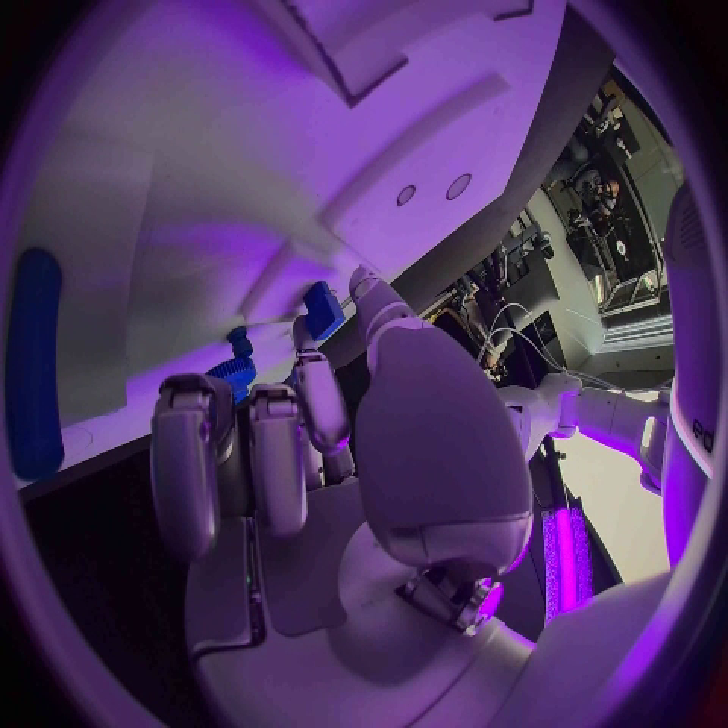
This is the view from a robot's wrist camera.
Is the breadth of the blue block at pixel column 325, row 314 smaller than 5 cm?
yes
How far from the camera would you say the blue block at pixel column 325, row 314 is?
12.1 cm
